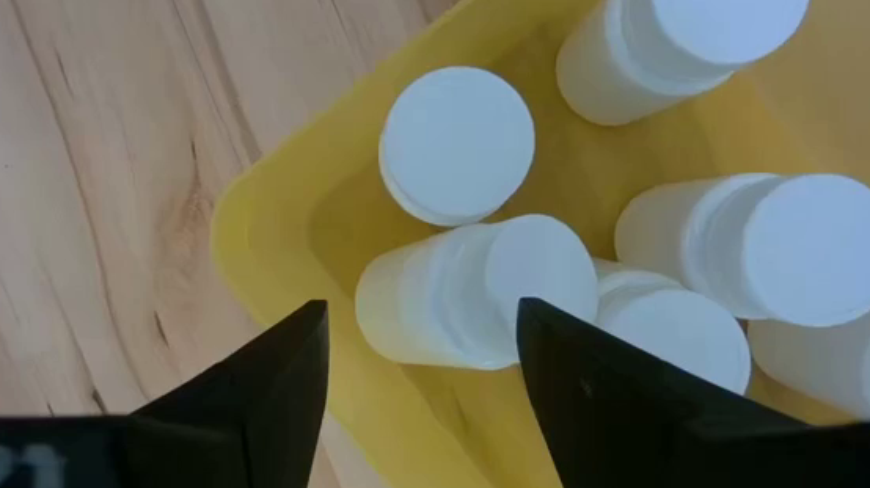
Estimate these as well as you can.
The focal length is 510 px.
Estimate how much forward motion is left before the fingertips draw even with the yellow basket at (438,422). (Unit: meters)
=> 0.063 meters.
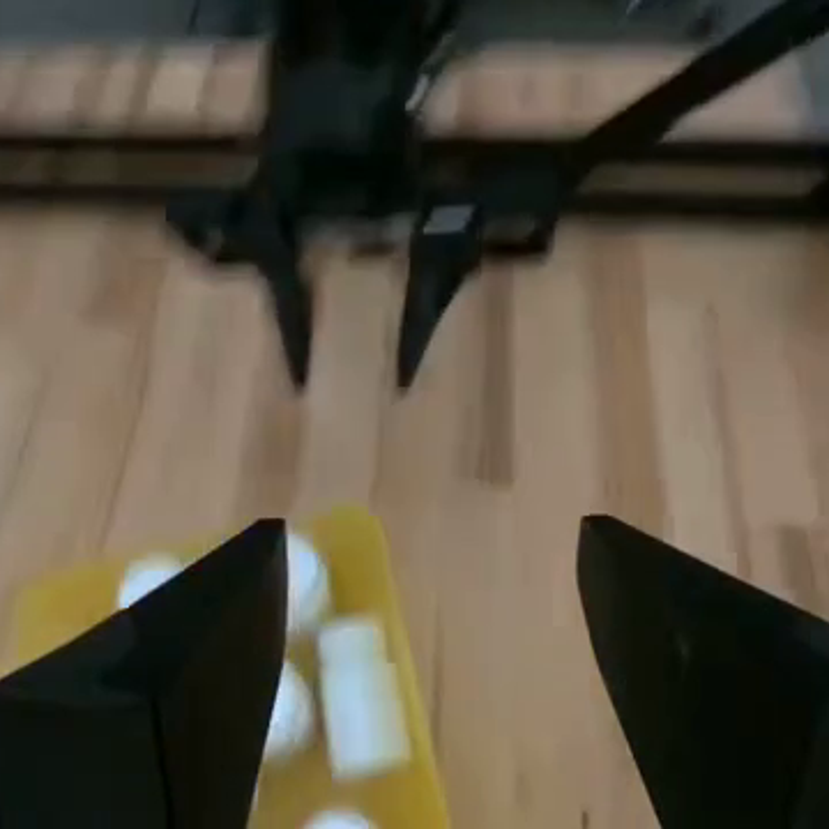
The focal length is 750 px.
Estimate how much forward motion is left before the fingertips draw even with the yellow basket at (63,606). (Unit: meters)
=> 0.221 meters.
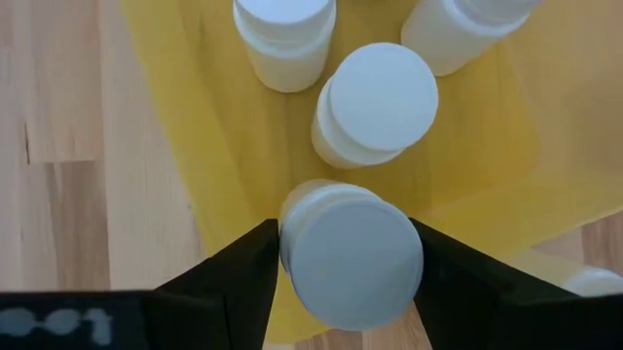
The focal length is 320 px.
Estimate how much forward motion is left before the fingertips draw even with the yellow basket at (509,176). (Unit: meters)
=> 0.072 meters.
